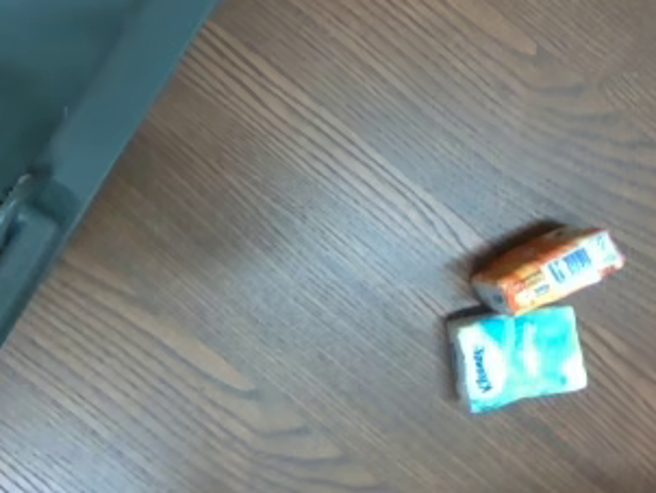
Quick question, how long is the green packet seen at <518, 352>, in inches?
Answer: It's 3.0 in long.
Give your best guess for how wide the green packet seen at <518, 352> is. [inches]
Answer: I'd say 1.9 in.
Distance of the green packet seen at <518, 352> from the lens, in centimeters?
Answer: The depth is 42.5 cm.
